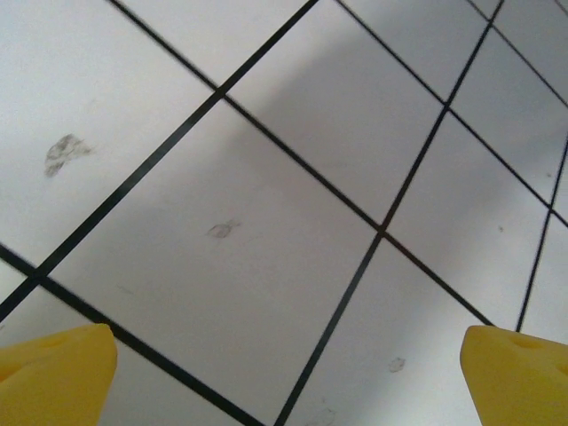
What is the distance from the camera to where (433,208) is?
188mm

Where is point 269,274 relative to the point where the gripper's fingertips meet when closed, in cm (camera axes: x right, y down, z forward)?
(-0.7, -1.0, 5.0)

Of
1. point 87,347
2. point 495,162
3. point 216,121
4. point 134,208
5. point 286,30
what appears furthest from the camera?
point 495,162

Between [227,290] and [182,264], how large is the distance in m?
0.020

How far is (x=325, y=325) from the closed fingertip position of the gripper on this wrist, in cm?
5.8

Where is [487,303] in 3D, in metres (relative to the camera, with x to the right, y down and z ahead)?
(0.110, 0.048, 0.187)

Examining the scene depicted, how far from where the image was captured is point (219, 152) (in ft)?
0.488

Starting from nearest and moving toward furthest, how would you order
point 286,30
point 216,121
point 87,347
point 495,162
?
point 87,347
point 216,121
point 286,30
point 495,162

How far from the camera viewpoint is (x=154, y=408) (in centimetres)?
11.7

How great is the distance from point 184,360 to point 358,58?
173 mm

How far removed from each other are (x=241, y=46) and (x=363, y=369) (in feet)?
0.515

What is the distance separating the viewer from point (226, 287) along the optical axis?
5.36 inches

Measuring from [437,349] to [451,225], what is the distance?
6.5 centimetres

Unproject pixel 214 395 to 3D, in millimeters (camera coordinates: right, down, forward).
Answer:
(-24, 65, 125)

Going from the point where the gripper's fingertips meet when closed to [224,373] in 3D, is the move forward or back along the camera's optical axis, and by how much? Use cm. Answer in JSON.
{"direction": "forward", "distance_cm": 3.4}

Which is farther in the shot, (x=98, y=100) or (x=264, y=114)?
(x=264, y=114)

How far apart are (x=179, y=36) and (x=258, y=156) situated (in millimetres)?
64

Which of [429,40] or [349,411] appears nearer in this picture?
[349,411]

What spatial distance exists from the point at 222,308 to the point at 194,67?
10.4 centimetres

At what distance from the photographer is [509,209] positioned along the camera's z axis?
21.3 centimetres

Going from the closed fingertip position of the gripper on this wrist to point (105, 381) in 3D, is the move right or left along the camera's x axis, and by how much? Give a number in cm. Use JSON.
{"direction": "left", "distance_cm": 4.8}

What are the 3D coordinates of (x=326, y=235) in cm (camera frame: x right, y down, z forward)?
(2.0, 0.9, 15.9)

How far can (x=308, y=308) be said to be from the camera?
147 millimetres

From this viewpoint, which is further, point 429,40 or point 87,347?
point 429,40

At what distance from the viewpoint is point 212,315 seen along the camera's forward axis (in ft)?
0.431

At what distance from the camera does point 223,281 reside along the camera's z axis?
5.35 inches

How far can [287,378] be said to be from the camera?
0.447 feet
